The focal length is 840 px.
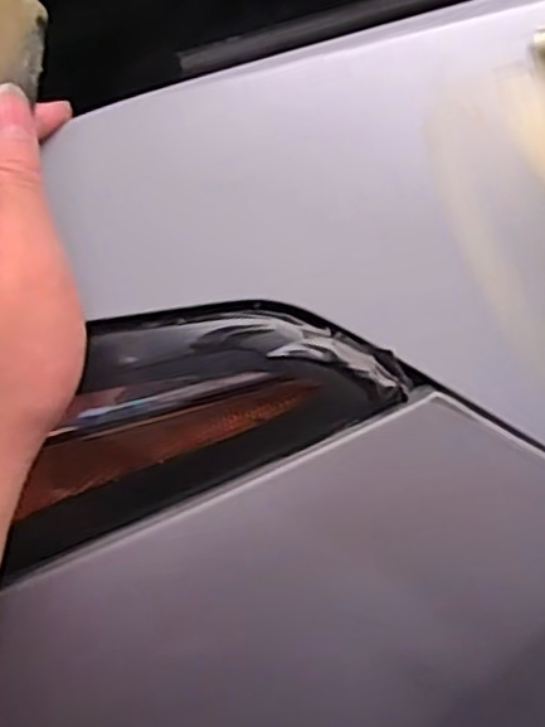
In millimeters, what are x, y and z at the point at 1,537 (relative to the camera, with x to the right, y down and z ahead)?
(-79, 50, 252)

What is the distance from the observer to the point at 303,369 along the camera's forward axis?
29.0 centimetres

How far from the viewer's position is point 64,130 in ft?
0.949

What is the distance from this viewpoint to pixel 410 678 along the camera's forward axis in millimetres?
318

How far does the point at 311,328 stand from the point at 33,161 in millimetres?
106

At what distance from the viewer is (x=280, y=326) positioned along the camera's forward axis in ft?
0.941

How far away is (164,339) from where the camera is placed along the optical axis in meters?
0.288

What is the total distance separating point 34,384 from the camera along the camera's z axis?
0.782 feet

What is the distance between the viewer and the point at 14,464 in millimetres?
245

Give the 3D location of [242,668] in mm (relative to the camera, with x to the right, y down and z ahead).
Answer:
(-11, 107, 317)

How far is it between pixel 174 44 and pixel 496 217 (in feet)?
1.052

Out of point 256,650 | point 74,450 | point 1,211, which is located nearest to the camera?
point 1,211

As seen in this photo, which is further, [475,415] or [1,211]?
[475,415]

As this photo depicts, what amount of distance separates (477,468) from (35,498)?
14.7 centimetres

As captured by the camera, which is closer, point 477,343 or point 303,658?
point 477,343

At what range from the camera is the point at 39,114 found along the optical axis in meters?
0.282

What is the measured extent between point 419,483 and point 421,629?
0.180 ft

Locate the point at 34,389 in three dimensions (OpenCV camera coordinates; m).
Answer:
(-0.067, 0.007, 0.239)

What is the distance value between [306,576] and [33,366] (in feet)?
0.416

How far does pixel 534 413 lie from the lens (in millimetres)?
290

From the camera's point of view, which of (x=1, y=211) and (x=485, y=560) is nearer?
(x=1, y=211)

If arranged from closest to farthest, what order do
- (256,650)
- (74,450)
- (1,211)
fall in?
1. (1,211)
2. (74,450)
3. (256,650)

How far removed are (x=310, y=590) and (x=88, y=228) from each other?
0.148m
